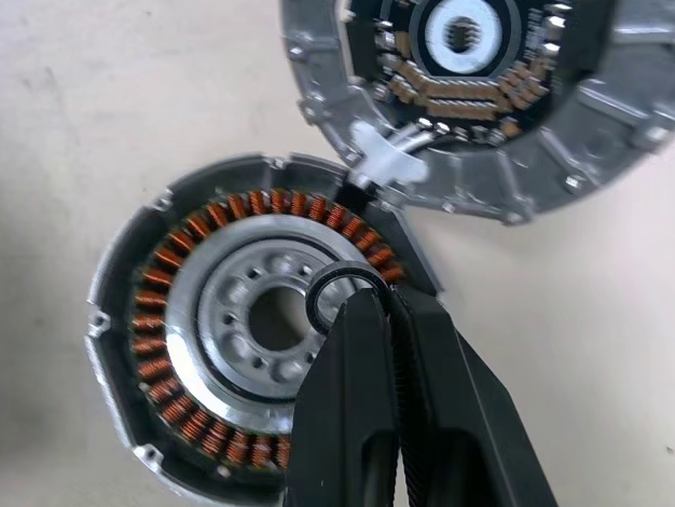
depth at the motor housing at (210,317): 11.2 centimeters.
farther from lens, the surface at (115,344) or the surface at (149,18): The surface at (149,18).
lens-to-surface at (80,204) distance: 13.6 centimeters.
